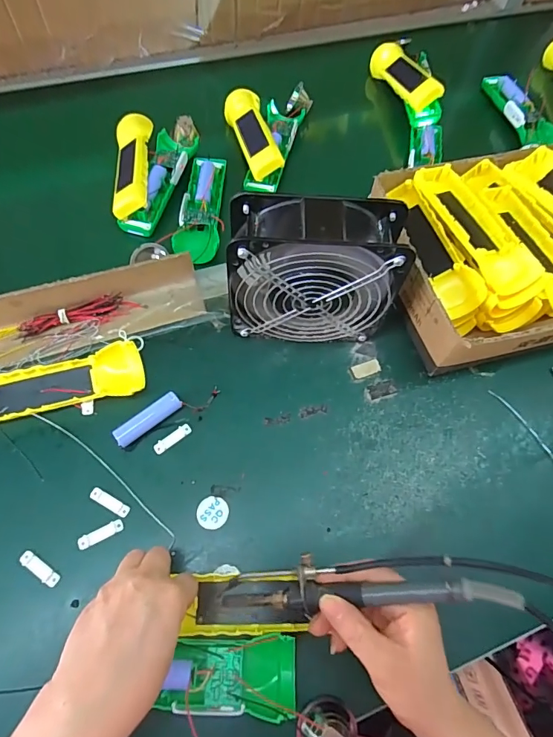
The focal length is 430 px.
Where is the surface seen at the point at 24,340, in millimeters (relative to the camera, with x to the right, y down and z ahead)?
(-254, -28, 432)

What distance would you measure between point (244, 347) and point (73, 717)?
0.32 meters

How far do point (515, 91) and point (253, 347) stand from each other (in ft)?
1.96

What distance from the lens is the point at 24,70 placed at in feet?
2.12

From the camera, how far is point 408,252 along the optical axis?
0.34 m

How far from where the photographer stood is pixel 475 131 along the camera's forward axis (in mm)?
963

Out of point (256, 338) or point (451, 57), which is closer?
point (256, 338)

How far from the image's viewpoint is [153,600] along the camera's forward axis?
26.7 cm

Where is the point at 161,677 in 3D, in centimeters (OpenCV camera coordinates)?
(-6.8, 18.4, 25.4)

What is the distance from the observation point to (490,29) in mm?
859

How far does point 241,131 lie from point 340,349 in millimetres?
346

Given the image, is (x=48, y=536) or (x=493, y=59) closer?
(x=48, y=536)

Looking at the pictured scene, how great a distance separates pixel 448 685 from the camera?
275mm

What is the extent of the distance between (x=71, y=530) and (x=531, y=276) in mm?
475

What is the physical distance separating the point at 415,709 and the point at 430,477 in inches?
7.33

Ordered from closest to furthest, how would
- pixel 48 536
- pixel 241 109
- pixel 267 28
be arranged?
1. pixel 48 536
2. pixel 241 109
3. pixel 267 28

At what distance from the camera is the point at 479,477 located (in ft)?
1.34

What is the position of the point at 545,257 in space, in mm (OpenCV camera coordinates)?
(277, -115, 443)

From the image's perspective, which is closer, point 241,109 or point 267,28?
point 241,109

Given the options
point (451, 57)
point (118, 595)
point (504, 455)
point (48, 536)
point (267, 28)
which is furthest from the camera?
point (451, 57)

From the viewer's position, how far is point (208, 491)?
1.274ft

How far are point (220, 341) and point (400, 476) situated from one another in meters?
0.23

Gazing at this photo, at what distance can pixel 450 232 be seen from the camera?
43.4 centimetres
